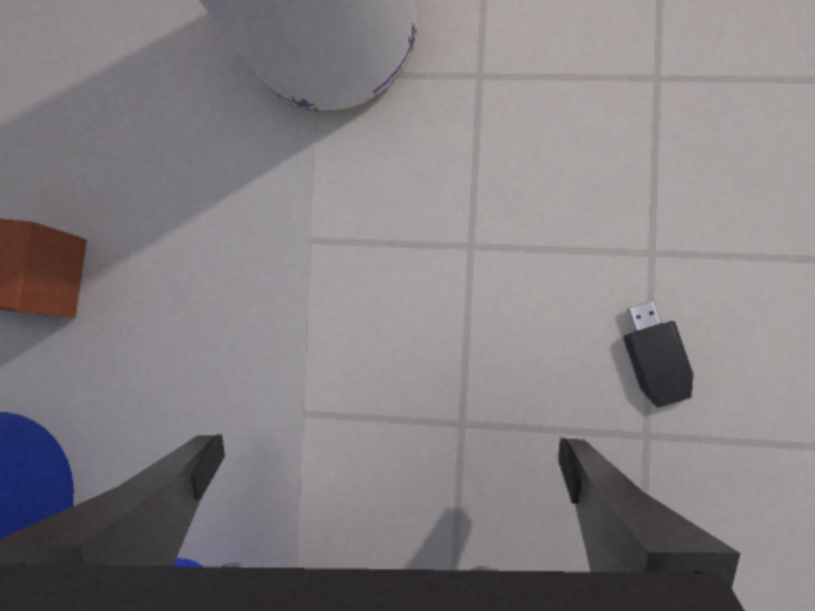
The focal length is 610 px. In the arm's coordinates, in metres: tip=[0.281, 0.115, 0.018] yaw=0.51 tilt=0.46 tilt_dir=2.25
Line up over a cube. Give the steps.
Cube: pixel (39, 268)
Where the gripper would land: (408, 431)
Offset right in the picture ≈ -0.103 m
Offset up in the picture ≈ 0.046 m
Picture right, in the arm's axes = (cos(yaw), sin(yaw)) = (cos(0.51), sin(0.51)) = (0.873, 0.488)
Picture up, in the arm's axes = (-sin(yaw), cos(yaw)) = (-0.488, 0.873)
Move = offset right × picture right + offset up × picture up = -0.103 × (0.873, 0.488) + 0.046 × (-0.488, 0.873) = (-0.112, -0.010) m
Goal = tip + move = (0.281, 0.115) + (-0.112, -0.010) = (0.169, 0.105) m
Length of the move = √((-0.112)² + (-0.010)²) = 0.112 m
Lined up before the move (within 0.02 m)? 0.112 ≥ 0.02, so no
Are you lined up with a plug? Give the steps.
Plug: pixel (658, 357)
Where the gripper would land: (408, 431)
Offset right in the picture ≈ 0.070 m
Offset up in the picture ≈ 0.021 m
Picture right, in the arm's axes = (cos(yaw), sin(yaw)) = (cos(0.51), sin(0.51)) = (0.873, 0.488)
Picture up, in the arm's axes = (-sin(yaw), cos(yaw)) = (-0.488, 0.873)
Move = offset right × picture right + offset up × picture up = 0.070 × (0.873, 0.488) + 0.021 × (-0.488, 0.873) = (0.051, 0.052) m
Goal = tip + move = (0.281, 0.115) + (0.051, 0.052) = (0.332, 0.167) m
Length of the move = √(0.051² + 0.052²) = 0.073 m
Lined up (within 0.02 m)? 0.073 ≥ 0.02, so no
